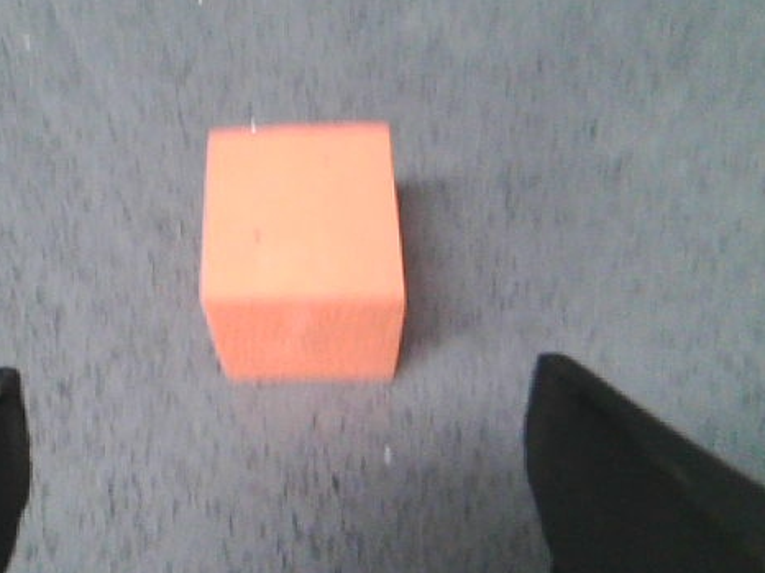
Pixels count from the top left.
The separation between the fingertips and the orange cube measures 4.6 inches.
